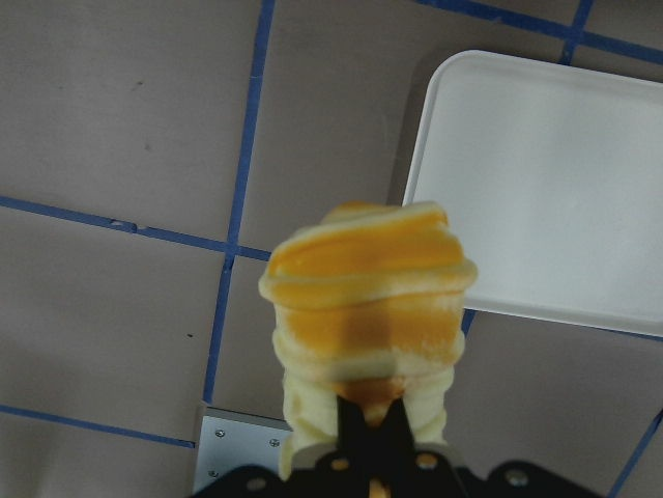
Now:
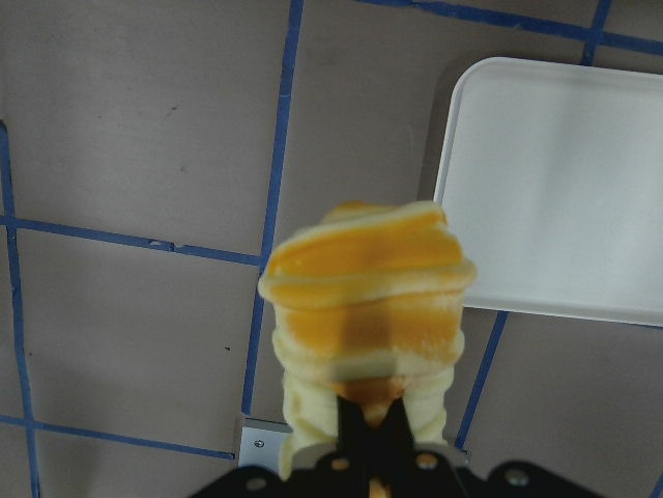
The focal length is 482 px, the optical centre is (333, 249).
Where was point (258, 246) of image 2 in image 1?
[224, 232]
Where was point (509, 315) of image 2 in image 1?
[476, 314]
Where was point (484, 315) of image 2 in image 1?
hidden
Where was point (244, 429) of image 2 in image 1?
[205, 417]
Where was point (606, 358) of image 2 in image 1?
[570, 360]
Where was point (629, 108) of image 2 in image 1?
[605, 110]
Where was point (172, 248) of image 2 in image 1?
[134, 230]
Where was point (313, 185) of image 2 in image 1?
[283, 171]
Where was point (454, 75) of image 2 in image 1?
[430, 66]
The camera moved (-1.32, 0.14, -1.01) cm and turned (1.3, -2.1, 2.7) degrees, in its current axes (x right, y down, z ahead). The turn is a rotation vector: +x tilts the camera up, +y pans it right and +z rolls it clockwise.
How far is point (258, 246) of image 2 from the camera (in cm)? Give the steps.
Same point in image 1: (224, 232)
Lens distortion: small
Corrected for the turn = (224, 232) rotated by (-1.3, 2.1, -2.7) degrees = (242, 248)
Disparity in x = 242 − 258 = -16 px
Pixels from centre = 242 − 333 = -91 px
Depth = (focal length × move right − pixels from centre × move ahead) ÷ disparity = (482 × (-1.32) − (-91) × (-1.01)) ÷ (-16) = (-636.24 − 91.91) ÷ (-16) = -728.15 ÷ (-16) = 45.5 cm
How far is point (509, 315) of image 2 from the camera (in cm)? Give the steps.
Same point in image 1: (476, 314)
Lens distortion: small
Corrected for the turn = (476, 314) rotated by (-1.3, 2.1, -2.7) degrees = (499, 319)
Disparity in x = 499 − 509 = -10 px
Pixels from centre = 499 − 333 = 166 px
Depth = (focal length × move right − pixels from centre × move ahead) ÷ disparity = (482 × (-1.32) − 166 × (-1.01)) ÷ (-10) = (-636.24 − (-167.66)) ÷ (-10) = -468.58 ÷ (-10) = 46.9 cm
